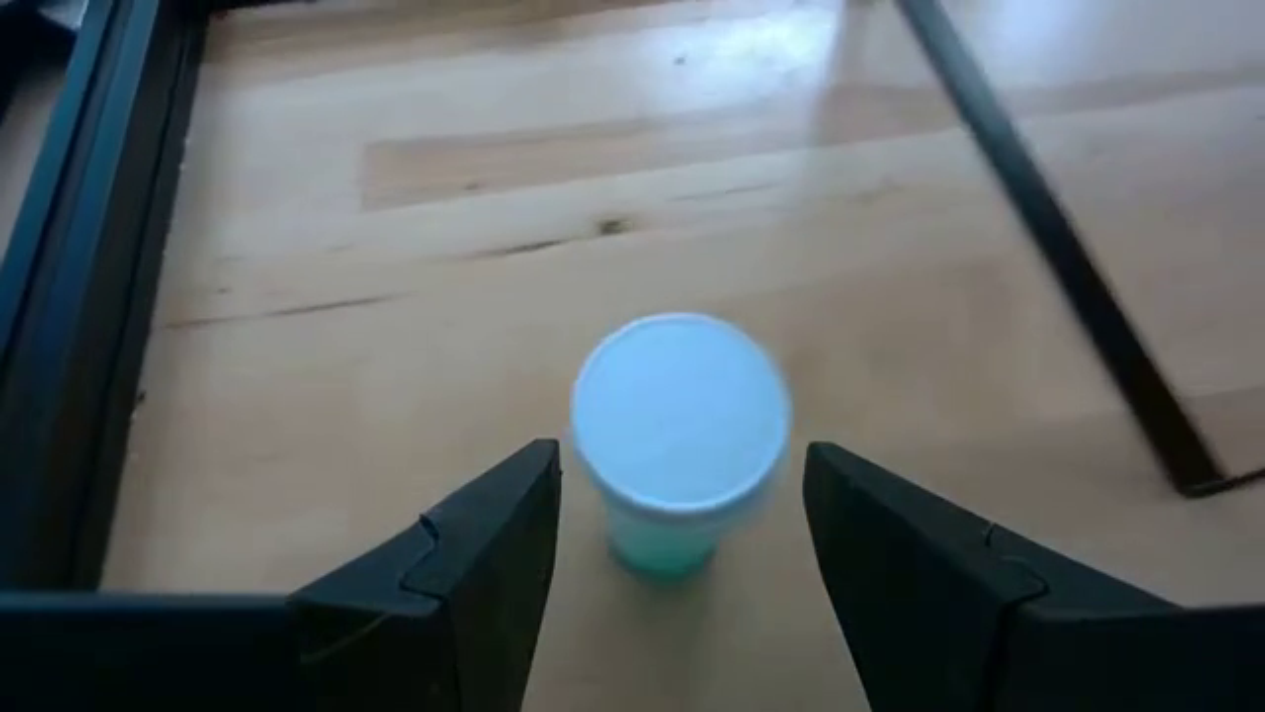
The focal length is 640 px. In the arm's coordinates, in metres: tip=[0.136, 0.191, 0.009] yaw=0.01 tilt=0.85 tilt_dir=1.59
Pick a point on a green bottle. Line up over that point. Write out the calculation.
Green bottle: at (673, 445)
Going straight down, the gripper lands at: (695, 473)
Gap right in the picture: about -0.005 m
Gap up in the picture: about -0.009 m, after correcting for the viewing angle (in raw pixels, the point is above the landing spot)
Picture right, in the arm's axes = (cos(yaw), sin(yaw)) = (cos(0.01), sin(0.01)) = (1.000, 0.010)
Picture up, in the arm's axes = (-sin(yaw), cos(yaw)) = (-0.010, 1.000)
Move = gap right * picture right + gap up * picture up = -0.005 * (1.000, 0.010) + (-0.009) * (-0.010, 1.000) = (-0.005, -0.009) m
New position = tip + move = (0.136, 0.191) + (-0.005, -0.009) = (0.131, 0.182) m
Length of the move = sqrt((-0.005)^2 + (-0.009)^2) = 0.010 m
Lined up before the move (within 0.02 m)? 0.010 < 0.02, so yes
